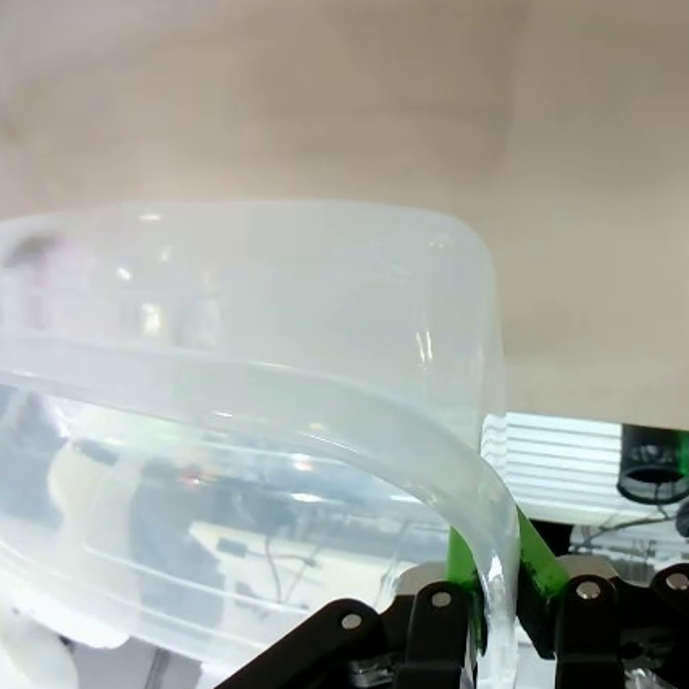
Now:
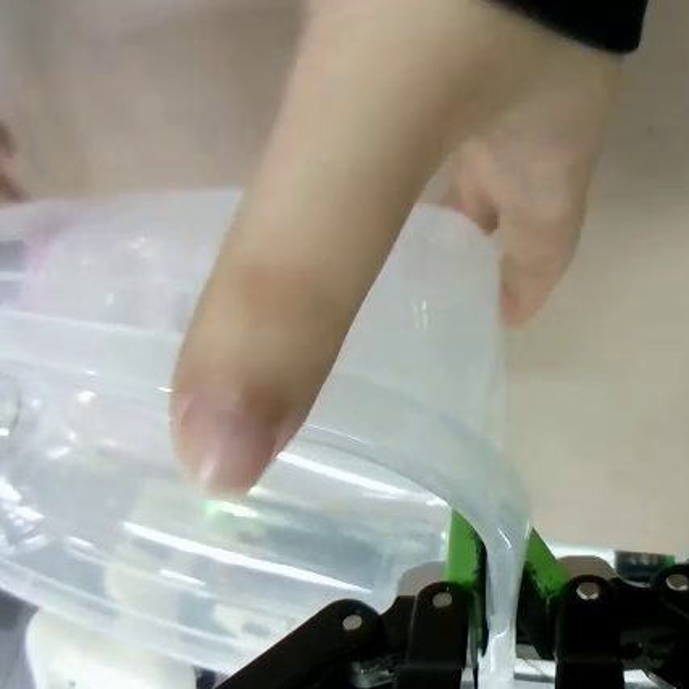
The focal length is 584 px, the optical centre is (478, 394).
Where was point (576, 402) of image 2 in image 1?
[550, 189]
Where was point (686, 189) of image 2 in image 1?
out of view
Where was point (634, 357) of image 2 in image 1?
[621, 114]
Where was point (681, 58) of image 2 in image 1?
out of view
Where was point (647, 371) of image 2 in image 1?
[640, 137]
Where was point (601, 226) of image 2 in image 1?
out of view
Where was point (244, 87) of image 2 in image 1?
out of view
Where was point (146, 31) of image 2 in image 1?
out of view
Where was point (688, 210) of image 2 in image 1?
out of view
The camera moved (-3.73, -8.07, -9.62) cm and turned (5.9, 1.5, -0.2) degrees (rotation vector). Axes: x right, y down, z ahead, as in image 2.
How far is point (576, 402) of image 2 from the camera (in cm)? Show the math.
Same point in image 1: (550, 189)
Lens distortion: too large to triangulate
Depth by eye ≈ 39.4 cm
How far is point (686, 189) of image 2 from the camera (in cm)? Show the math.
Same point in image 1: out of view, so can't triangulate
Depth by eye ≈ 26.9 cm
